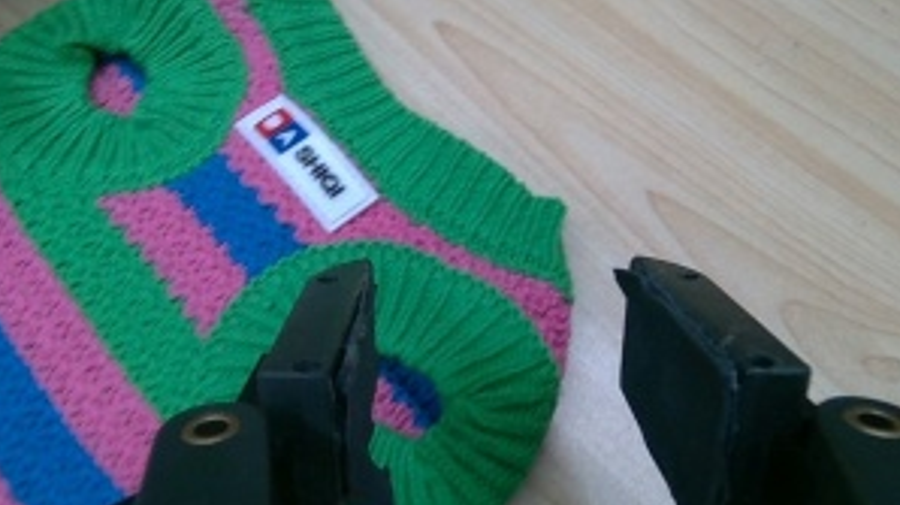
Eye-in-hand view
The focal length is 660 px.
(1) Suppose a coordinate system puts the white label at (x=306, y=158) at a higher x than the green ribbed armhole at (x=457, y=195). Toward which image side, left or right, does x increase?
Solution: left
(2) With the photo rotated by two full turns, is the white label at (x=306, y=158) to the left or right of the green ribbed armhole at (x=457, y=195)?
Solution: left
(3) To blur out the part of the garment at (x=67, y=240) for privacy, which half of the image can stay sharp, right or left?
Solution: right
